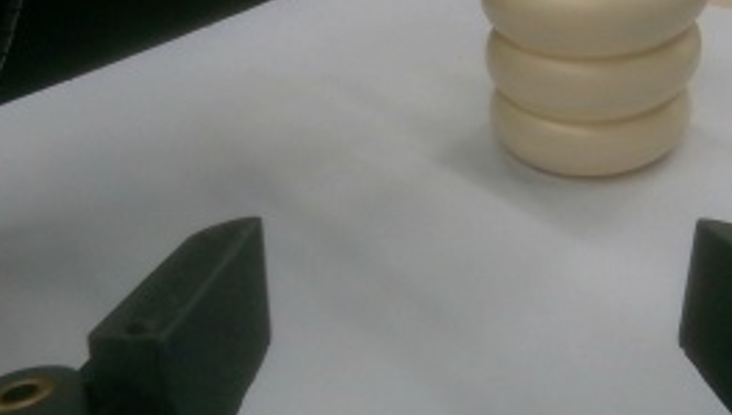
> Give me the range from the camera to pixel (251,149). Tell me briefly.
Somewhere near 373 millimeters.
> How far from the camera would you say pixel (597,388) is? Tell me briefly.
Somewhere near 205 millimeters.
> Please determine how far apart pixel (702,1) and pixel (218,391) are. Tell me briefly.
~256 millimeters
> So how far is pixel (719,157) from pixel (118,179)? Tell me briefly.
Around 334 millimeters.
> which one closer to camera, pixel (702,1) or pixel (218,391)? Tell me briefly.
Pretty sure it's pixel (218,391).
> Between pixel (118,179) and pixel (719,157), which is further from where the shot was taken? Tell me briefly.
Pixel (118,179) is the more distant one.
